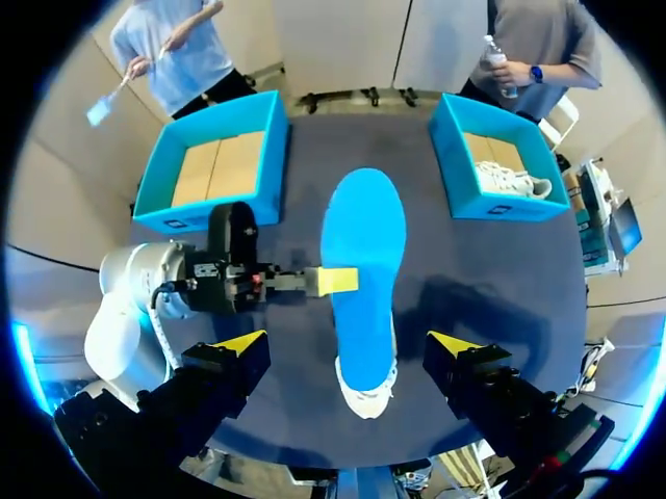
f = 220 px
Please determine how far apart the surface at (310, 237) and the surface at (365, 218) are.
About 26.6 cm
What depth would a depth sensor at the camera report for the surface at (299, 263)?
About 46.2 cm
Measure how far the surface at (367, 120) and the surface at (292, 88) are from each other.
About 125.0 cm
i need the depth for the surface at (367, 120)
About 53.7 cm
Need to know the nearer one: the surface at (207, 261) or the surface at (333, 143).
The surface at (207, 261)
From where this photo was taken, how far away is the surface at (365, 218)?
About 22.6 cm
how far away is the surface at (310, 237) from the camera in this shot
About 47.2 cm
